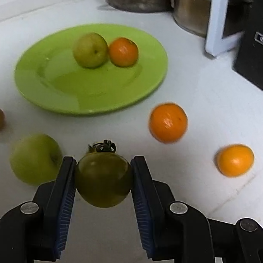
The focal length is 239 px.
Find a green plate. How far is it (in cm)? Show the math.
Pixel: (42, 80)
Edge pixels: (15, 82), (167, 57)
Size in pixels = sqrt((167 - 15)**2 + (82 - 57)**2) = 154 px
Physical size ~ 21.5 cm
Distance from the camera = focal length * physical size / size in pixels = 239 * 21.5 / 154 = 33.4 cm
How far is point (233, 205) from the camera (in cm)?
18.0
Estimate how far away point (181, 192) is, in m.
0.200
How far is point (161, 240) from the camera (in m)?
0.064
